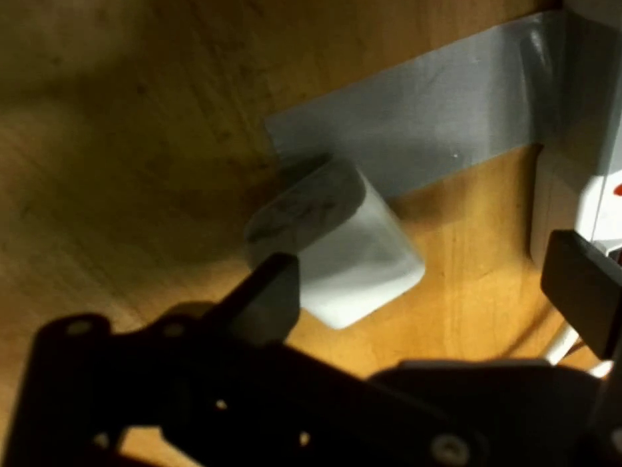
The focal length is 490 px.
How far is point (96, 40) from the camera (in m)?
0.116
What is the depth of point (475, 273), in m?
0.218
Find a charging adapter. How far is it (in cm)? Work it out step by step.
Position in the image: (363, 266)
Edge pixels: (286, 190), (372, 312)
Span in pixels = √((372 − 286)² + (312 − 190)²) = 149 px
Real span ≈ 4.8 cm
Depth = focal length × real span ÷ span in pixels = 490 × 4.8 ÷ 149 = 15.8 cm
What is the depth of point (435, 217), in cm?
18.8
